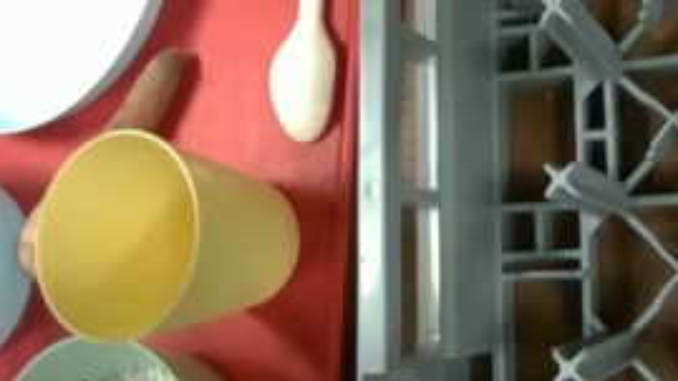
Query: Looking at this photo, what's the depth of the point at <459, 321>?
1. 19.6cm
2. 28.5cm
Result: 2
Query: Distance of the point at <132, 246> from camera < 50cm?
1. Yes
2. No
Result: 1
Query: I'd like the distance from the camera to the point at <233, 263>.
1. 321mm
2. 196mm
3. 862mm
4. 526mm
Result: 1
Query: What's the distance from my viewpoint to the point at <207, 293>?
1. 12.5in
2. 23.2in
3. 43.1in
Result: 1
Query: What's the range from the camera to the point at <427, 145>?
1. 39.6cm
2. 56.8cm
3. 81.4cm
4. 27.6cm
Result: 4
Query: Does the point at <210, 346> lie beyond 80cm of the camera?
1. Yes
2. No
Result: 2
